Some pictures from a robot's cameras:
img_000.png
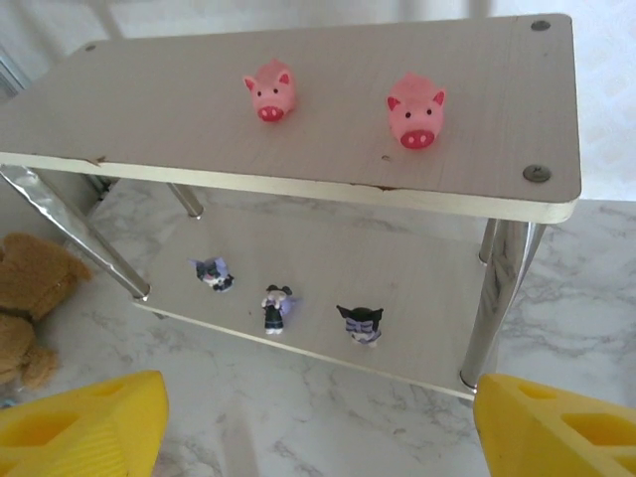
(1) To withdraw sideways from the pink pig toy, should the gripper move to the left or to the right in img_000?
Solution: left
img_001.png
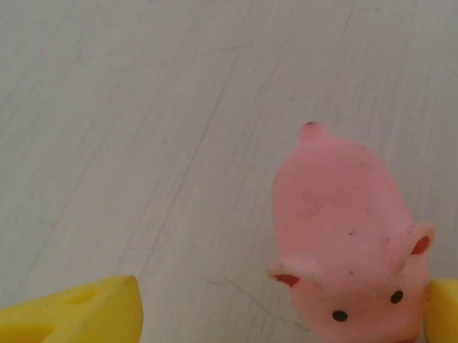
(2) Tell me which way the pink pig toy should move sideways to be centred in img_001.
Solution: left
